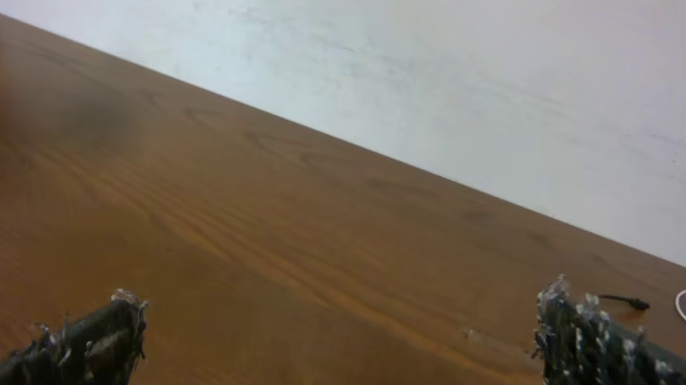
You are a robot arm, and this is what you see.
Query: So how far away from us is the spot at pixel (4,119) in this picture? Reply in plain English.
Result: The distance from the camera to the spot at pixel (4,119) is 18.4 inches.
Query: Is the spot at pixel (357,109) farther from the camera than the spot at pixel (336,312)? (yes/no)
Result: yes
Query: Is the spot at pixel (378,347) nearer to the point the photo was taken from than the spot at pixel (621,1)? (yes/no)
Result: yes
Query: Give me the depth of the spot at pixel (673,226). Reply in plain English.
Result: From the lens, the spot at pixel (673,226) is about 21.0 inches away.
